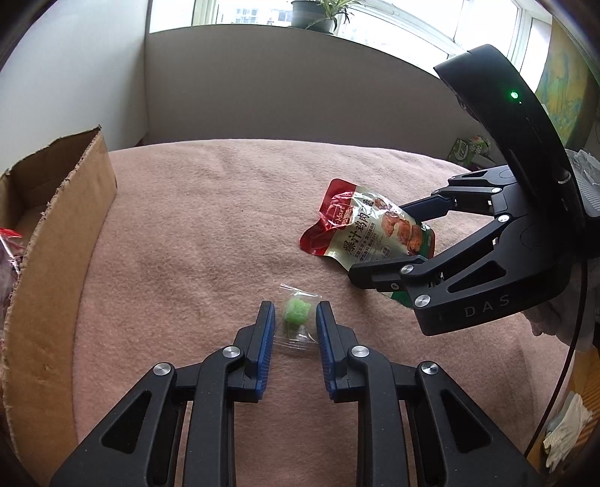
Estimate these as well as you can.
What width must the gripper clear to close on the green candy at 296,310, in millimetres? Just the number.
14
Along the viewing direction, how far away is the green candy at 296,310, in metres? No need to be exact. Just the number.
0.12
